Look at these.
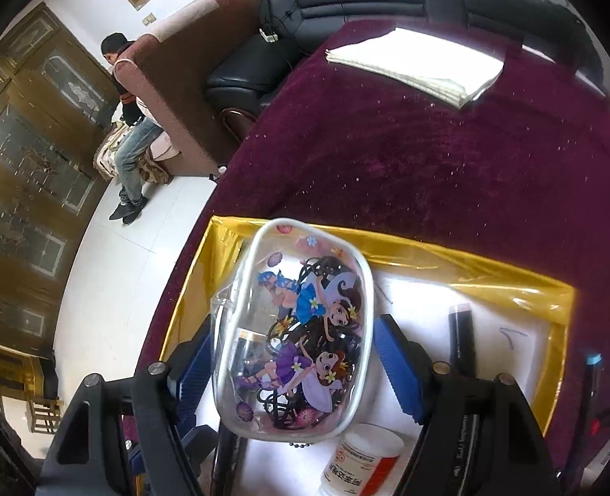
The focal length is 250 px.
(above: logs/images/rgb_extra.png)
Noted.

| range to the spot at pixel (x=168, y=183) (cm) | 149.8 |
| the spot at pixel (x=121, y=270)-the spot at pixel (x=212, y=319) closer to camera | spot at pixel (x=212, y=319) |
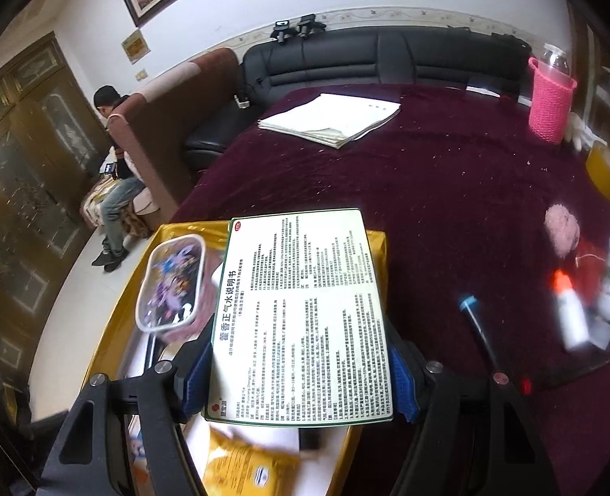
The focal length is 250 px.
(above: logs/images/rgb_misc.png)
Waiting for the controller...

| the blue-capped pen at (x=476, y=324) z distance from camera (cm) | 13.6 |
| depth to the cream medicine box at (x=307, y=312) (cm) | 9.1 |
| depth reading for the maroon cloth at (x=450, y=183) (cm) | 22.7 |
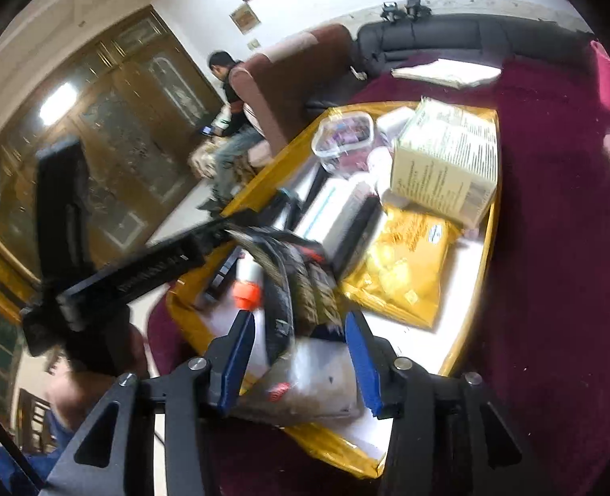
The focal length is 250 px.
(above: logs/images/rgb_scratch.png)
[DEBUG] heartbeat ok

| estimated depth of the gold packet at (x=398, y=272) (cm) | 13.4 |
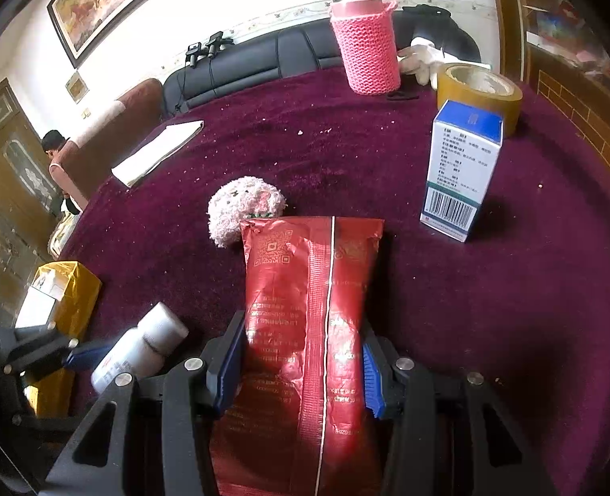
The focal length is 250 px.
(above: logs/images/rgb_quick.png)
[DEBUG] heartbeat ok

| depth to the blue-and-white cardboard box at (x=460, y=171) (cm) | 10.5 |
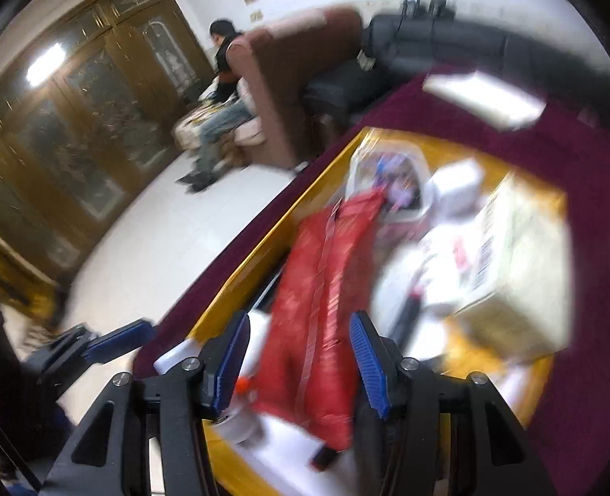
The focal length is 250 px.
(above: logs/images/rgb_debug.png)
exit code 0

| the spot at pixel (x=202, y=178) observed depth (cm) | 171.8 |
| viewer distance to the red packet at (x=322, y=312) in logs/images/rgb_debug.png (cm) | 14.0 |
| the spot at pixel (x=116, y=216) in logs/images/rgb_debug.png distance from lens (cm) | 216.2 |
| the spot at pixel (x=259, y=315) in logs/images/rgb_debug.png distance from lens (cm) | 17.1 |
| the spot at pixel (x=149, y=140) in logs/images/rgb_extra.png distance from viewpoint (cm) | 113.0 |
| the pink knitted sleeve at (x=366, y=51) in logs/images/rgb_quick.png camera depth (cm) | 23.4 |
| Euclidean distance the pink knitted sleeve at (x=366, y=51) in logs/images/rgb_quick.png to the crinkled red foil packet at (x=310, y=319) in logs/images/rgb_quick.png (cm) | 32.1 |
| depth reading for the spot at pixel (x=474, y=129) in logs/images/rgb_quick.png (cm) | 8.7 |
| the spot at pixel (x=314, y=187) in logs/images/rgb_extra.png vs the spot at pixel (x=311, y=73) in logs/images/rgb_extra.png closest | spot at pixel (x=314, y=187) in logs/images/rgb_extra.png |
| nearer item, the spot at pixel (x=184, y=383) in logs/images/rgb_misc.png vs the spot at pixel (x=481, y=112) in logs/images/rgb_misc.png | spot at pixel (x=184, y=383) in logs/images/rgb_misc.png |
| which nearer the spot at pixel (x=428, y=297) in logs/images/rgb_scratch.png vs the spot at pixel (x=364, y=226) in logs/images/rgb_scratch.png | spot at pixel (x=428, y=297) in logs/images/rgb_scratch.png |
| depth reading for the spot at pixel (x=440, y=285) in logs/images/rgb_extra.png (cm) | 12.3 |
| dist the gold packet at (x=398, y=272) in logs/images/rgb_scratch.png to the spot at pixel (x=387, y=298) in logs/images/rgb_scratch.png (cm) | 1.6 |
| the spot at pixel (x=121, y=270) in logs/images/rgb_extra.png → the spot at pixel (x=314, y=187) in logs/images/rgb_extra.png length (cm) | 175.3 |
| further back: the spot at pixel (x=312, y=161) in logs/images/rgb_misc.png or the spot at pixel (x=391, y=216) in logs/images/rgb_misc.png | spot at pixel (x=312, y=161) in logs/images/rgb_misc.png |
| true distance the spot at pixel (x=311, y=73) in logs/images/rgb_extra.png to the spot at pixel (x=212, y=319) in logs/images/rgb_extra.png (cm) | 27.6 |
